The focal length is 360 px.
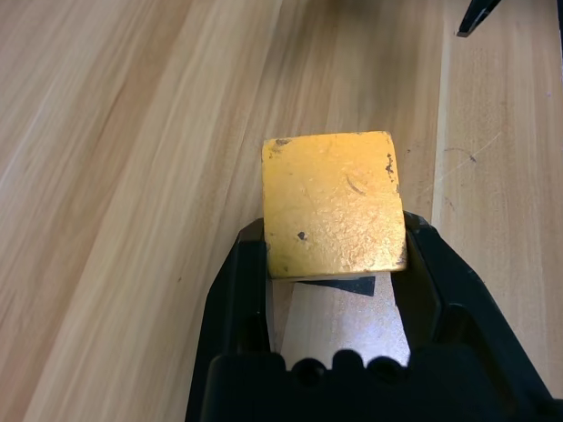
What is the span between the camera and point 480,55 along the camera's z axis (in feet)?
0.929

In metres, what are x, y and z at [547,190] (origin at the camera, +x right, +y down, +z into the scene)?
(0.181, -0.014, 0.243)

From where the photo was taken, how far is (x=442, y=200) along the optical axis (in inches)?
9.58

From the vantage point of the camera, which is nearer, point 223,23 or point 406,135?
point 406,135

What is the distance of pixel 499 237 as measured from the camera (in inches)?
9.18

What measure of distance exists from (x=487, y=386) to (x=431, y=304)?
3.0cm

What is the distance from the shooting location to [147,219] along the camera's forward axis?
24.7cm

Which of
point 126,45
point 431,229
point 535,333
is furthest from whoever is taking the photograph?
point 126,45

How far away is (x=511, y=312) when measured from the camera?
0.217m

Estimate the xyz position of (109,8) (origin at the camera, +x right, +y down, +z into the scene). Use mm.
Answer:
(-153, -180, 316)

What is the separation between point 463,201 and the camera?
24.3cm

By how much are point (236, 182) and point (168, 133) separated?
68mm

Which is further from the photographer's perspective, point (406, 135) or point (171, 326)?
point (406, 135)

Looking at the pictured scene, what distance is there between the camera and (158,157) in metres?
0.263

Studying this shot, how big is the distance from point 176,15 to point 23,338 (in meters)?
0.274

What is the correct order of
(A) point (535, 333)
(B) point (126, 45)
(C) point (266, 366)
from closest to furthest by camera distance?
(C) point (266, 366)
(A) point (535, 333)
(B) point (126, 45)

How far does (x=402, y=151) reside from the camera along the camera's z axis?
0.844ft

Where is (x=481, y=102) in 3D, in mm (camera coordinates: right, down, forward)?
(150, -82, 269)

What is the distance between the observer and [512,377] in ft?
0.212

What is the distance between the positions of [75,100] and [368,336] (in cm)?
28.0

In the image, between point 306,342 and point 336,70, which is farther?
point 336,70

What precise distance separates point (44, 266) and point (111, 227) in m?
0.050

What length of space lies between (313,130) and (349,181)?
159mm
